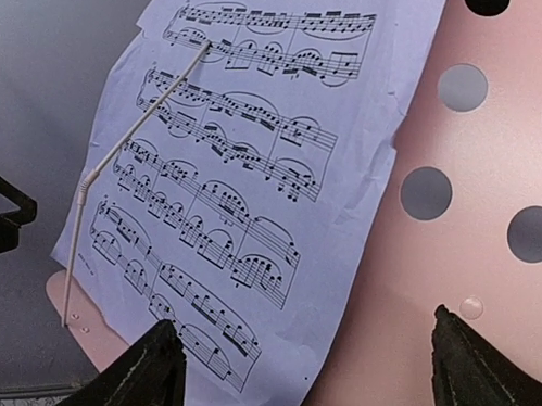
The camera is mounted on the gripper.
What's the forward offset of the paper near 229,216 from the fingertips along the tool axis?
About 2.8 in.
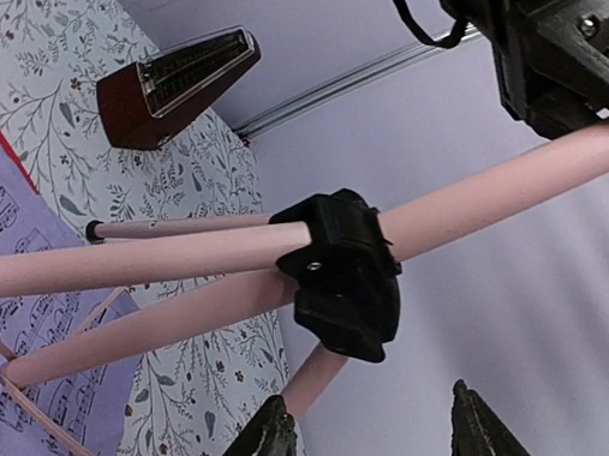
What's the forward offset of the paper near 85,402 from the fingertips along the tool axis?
About 3.8 in.
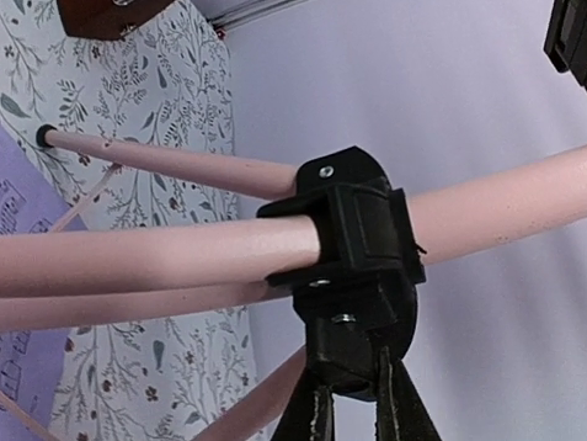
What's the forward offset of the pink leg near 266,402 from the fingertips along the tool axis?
About 0.4 in.
